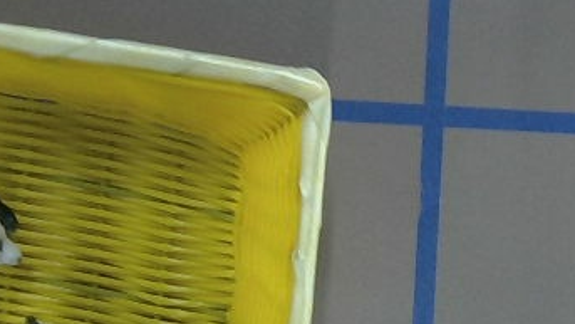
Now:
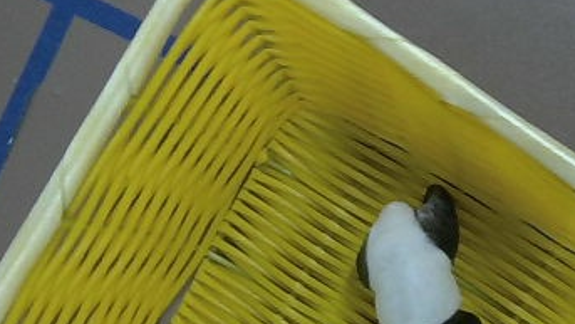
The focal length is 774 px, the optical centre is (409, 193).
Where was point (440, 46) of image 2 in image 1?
out of view
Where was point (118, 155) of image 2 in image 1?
out of view
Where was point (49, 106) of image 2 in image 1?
out of view
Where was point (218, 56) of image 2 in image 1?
out of view
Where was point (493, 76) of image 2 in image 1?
out of view
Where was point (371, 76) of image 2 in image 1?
out of view
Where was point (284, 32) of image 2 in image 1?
out of view
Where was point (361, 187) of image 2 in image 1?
out of view
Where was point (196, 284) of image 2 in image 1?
out of view
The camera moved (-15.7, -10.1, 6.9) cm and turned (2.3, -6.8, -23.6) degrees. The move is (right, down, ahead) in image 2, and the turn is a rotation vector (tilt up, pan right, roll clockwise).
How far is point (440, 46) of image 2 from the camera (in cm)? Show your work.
Match in image 1: out of view, so can't triangulate
Depth by eye ≈ 30.6 cm
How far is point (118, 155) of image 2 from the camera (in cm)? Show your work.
Match in image 1: out of view, so can't triangulate
Depth by eye ≈ 25.3 cm
